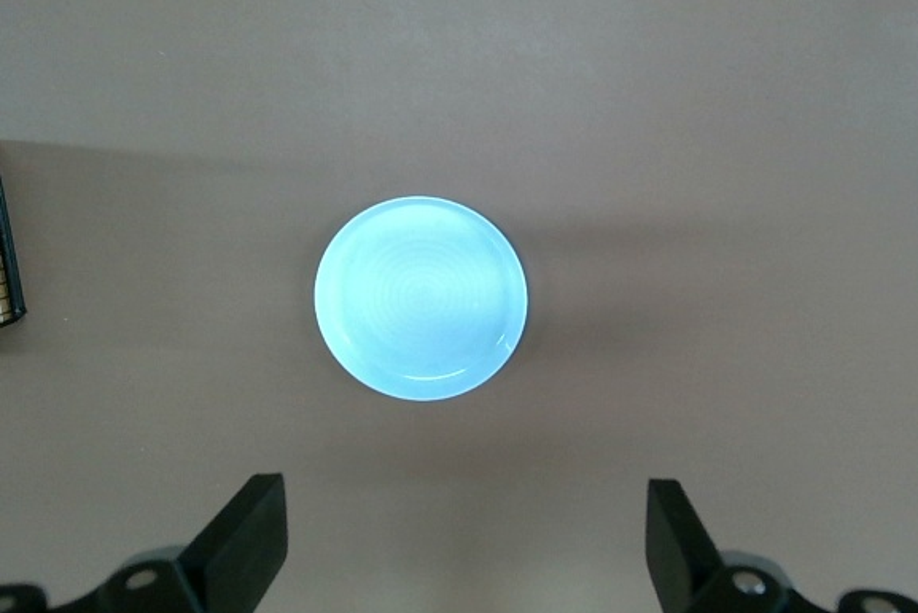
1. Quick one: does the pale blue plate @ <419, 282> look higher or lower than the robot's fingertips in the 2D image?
higher
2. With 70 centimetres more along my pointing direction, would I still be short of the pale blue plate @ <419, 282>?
no
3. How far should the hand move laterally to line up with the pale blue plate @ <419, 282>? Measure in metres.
0.07 metres left
